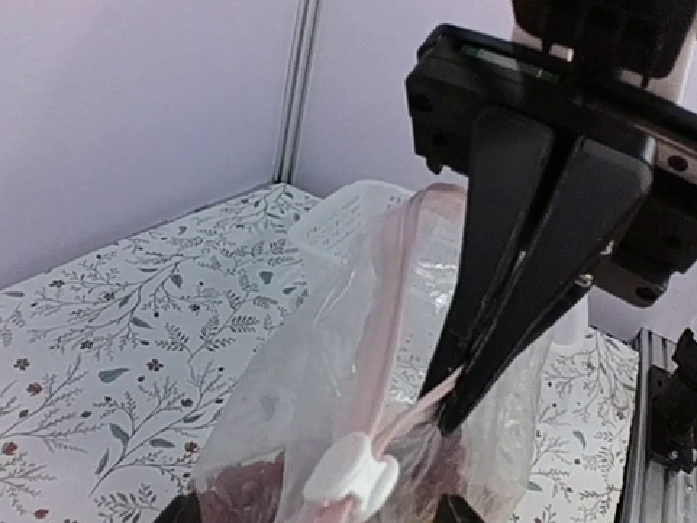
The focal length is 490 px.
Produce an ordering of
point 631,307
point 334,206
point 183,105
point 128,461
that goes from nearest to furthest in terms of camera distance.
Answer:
point 128,461 < point 334,206 < point 183,105 < point 631,307

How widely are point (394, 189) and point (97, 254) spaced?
17.14 inches

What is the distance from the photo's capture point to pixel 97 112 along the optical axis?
0.554m

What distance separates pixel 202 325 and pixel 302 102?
531 millimetres

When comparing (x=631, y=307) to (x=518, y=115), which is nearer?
(x=518, y=115)

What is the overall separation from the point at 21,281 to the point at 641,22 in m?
0.672

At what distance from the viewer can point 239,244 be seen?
0.705 metres

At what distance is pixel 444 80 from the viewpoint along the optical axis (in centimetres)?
12.5

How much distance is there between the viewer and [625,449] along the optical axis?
487 millimetres

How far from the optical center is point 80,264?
1.910ft

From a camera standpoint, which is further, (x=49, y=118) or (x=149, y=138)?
(x=149, y=138)

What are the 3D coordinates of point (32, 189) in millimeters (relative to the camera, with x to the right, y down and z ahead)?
(-382, -90, 511)

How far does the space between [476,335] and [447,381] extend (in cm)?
1.3

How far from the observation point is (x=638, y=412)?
21.92 inches

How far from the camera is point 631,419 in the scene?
0.534 metres

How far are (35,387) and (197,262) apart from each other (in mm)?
287

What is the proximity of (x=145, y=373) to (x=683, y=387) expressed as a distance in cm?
62.4

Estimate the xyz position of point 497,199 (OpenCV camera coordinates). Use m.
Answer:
(0.036, -0.015, 0.116)

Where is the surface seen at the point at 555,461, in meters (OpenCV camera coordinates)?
(0.219, 0.207, 0.459)

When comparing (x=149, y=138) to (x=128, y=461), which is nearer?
(x=128, y=461)

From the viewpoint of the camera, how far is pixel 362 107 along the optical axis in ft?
2.808

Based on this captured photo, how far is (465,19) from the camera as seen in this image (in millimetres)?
710

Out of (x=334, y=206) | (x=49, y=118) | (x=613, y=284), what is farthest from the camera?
(x=334, y=206)
